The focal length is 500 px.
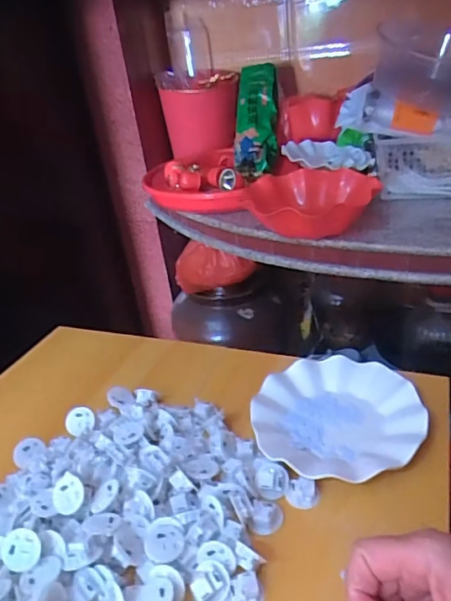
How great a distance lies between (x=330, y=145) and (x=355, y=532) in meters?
0.803

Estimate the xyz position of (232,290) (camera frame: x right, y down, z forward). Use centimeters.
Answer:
(1.6, -2.5, 117.0)

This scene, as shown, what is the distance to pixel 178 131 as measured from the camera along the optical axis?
126.9 cm

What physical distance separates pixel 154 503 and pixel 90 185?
900 millimetres

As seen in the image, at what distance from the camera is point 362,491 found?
1.564 ft

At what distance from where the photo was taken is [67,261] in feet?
4.377

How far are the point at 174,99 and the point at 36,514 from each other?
3.188ft

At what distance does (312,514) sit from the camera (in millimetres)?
467

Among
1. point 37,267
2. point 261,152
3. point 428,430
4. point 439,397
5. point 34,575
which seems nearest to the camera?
point 34,575

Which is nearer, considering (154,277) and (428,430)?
(428,430)

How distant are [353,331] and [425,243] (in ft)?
2.099

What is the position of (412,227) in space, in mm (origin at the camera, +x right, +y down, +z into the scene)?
(307, -119, 802)

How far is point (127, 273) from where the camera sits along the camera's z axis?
1436 mm

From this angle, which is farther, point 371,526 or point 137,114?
point 137,114

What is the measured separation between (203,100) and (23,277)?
0.650 meters

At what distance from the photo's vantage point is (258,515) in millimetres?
456

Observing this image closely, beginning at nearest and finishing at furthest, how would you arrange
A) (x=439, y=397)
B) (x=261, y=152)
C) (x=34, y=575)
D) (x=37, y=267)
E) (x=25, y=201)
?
(x=34, y=575)
(x=439, y=397)
(x=261, y=152)
(x=25, y=201)
(x=37, y=267)

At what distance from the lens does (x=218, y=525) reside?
45.2 cm

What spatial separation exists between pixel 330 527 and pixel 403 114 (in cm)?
68.5

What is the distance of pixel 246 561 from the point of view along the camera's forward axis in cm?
41.7

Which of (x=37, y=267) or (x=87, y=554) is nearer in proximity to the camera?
(x=87, y=554)

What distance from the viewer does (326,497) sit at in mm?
476

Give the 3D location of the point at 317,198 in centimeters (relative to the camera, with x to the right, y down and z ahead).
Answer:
(16.7, -18.7, 89.7)
